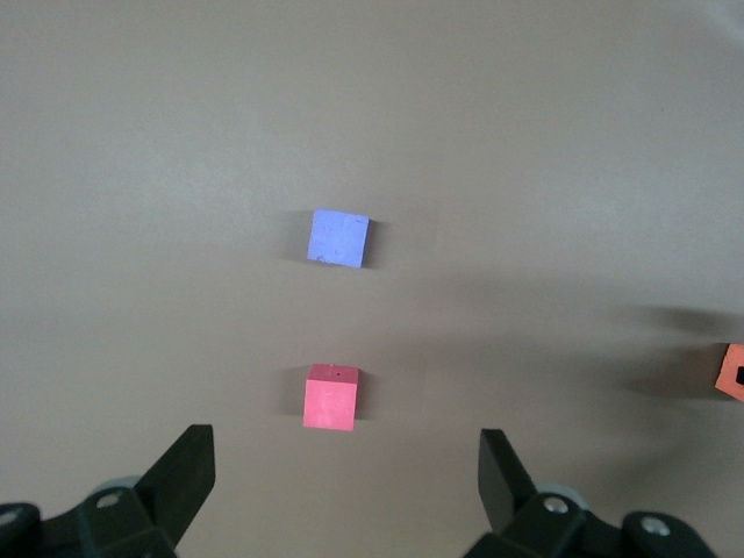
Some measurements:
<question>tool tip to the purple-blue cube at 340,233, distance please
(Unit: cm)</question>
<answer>Around 36.3cm.</answer>
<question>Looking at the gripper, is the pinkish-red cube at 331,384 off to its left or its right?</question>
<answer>Left.</answer>
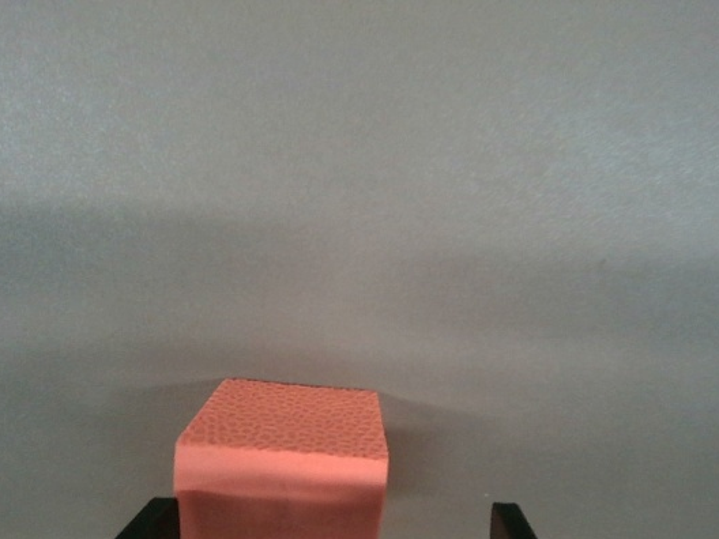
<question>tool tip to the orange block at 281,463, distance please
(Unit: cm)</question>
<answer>Around 3.3cm.</answer>
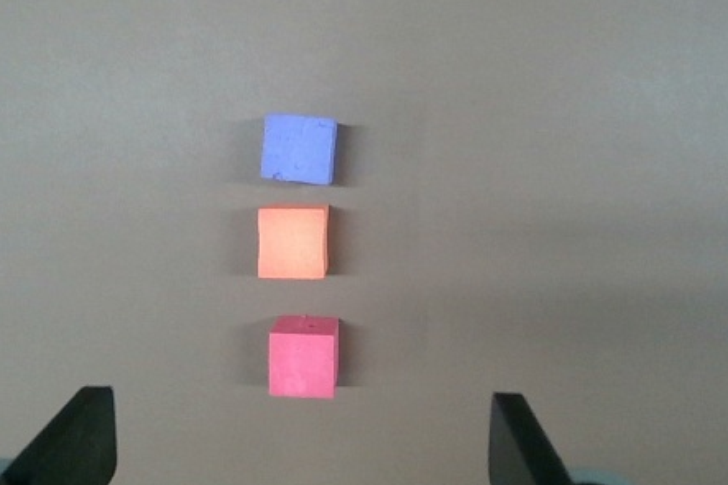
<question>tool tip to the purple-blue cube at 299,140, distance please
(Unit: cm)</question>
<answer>Around 41.7cm.</answer>
